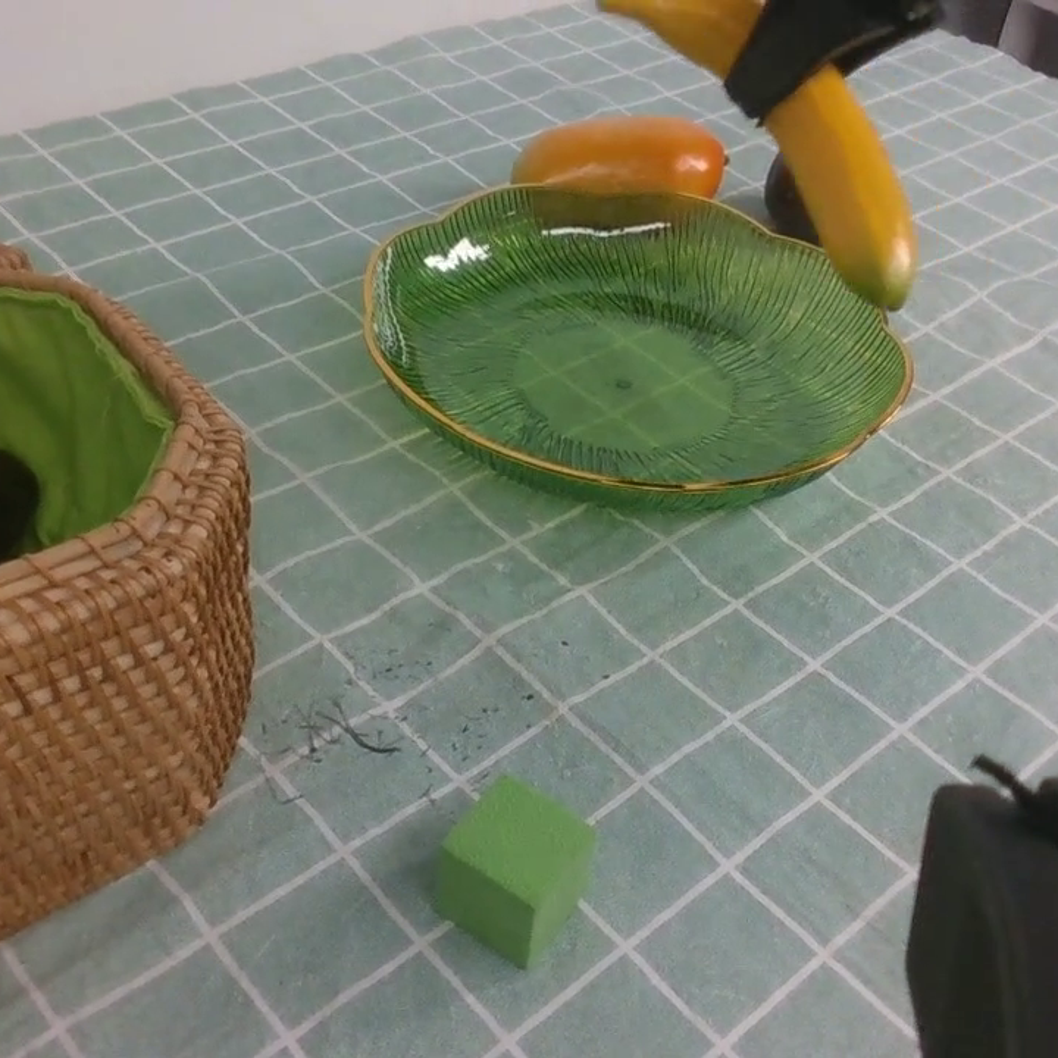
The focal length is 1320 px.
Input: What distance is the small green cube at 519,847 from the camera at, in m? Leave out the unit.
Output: 0.390
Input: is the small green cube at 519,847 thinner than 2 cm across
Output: no
